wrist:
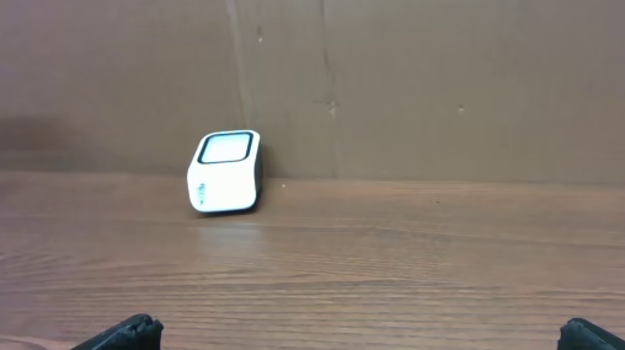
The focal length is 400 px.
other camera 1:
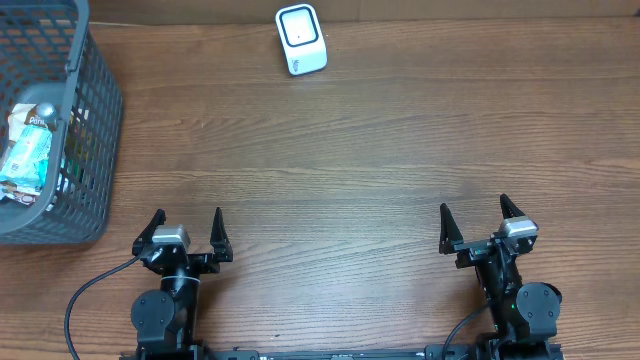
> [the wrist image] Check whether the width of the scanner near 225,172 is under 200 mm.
Yes
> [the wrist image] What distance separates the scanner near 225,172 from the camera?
It's roughly 534 mm from the lens.
